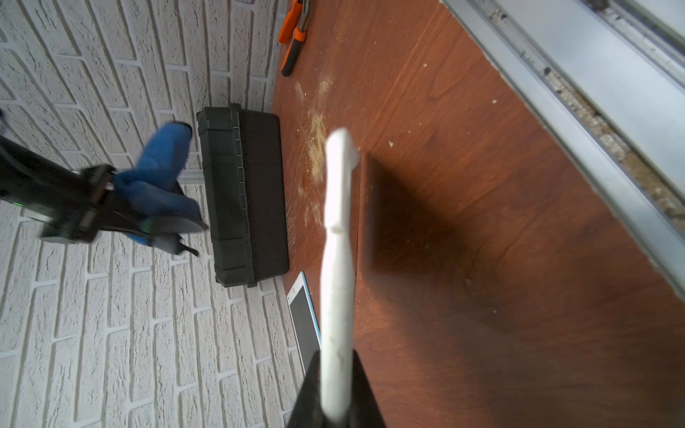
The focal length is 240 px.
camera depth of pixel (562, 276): 144 millimetres
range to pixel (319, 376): 77 millimetres
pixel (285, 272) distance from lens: 649 millimetres
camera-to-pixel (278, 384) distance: 656 millimetres
